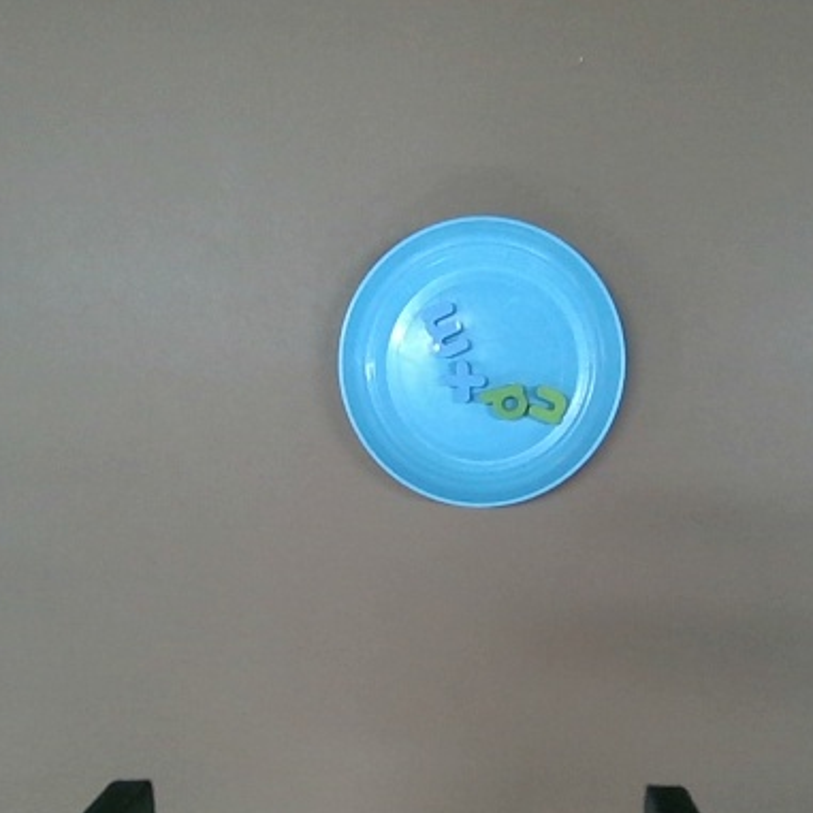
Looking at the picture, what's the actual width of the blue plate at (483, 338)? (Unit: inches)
7.8in

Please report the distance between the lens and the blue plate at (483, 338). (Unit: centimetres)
59.0cm

